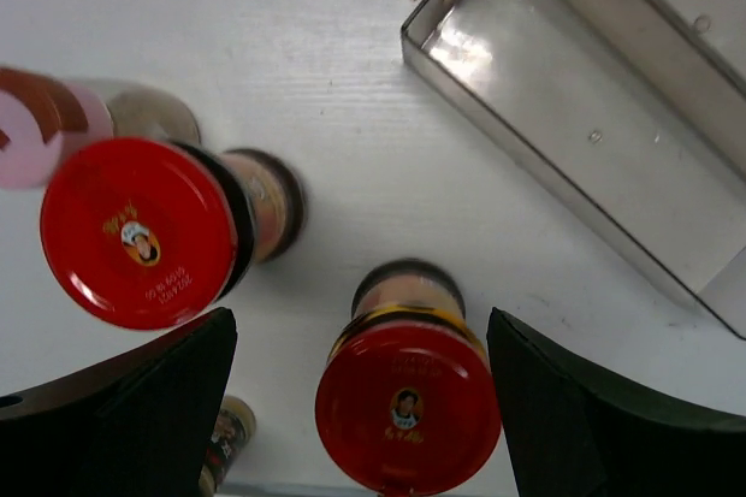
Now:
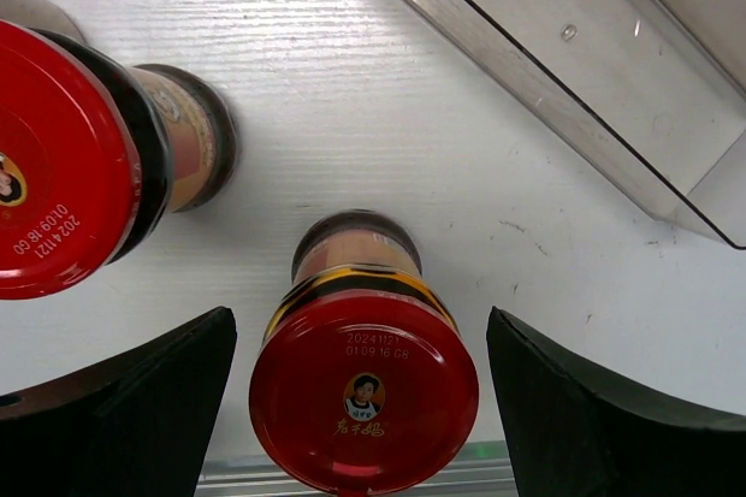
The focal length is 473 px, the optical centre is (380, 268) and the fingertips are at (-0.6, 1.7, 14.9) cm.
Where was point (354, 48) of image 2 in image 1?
[408, 140]
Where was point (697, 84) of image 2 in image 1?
[715, 186]
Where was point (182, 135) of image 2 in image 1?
[265, 210]
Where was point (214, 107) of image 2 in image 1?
[290, 184]
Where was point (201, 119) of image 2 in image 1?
[279, 196]
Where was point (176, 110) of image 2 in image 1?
[262, 192]
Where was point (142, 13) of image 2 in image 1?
[243, 107]
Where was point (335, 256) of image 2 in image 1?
[386, 296]
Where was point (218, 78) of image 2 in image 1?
[295, 159]
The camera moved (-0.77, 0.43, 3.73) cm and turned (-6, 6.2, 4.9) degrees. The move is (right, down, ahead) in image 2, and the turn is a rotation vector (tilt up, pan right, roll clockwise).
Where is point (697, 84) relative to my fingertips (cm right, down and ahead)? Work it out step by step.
Match in image 1: (715, 186)
Lens distortion: small
Without the rotation = (715, 186) rotated by (6, -6.2, -4.9) degrees = (641, 116)
Disparity in x = 641 − 697 = -56 px
Pixels from centre = 641 − 380 = 261 px
Depth = (focal length × move right − pixels from centre × move ahead) / disparity = (473 × (-0.77) − 261 × 3.73) / (-56) = (-364.21 − 973.53) / (-56) = -1337.74 / (-56) = 23.9 cm
Right of the camera ≈ 16.3 cm
Down from the camera ≈ -9.4 cm
From the fingertips = (right, down, depth) − fingertips = (16.3, -9.4, 23.9) − (-0.6, 1.7, 14.9) = (16.9, -11.1, 9.0) cm
If I closed now, would that point be between the fingertips? no
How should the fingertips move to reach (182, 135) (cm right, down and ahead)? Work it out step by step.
Match in image 1: (265, 210)
Lens distortion: small
Without the rotation = (265, 210) rotated by (6, -6.2, -4.9) degrees = (199, 169)
Disparity in y = 169 − 135 = 34 px
Pixels from centre = 169 − 268 = -99 px
Depth = (focal length × move down − pixels from centre × move ahead) / disparity = (473 × 0.43 − (-99) × 3.73) / 34 = (203.39 − (-369.27)) / 34 = 572.66 / 34 = 16.8 cm
Right of the camera = (x − centre x) × depth / focal length = (182 − 380) × 16.8 / 473 = -7.0 cm
Down from the camera = (y − centre y) × depth / focal length = (135 − 268) × 16.8 / 473 = -4.7 cm
From the fingertips = (right, down, depth) − fingertips = (-7.0, -4.7, 16.8) − (-0.6, 1.7, 14.9) = (-6.4, -6.4, 1.9) cm
If I closed now, would that point be between the fingertips? no
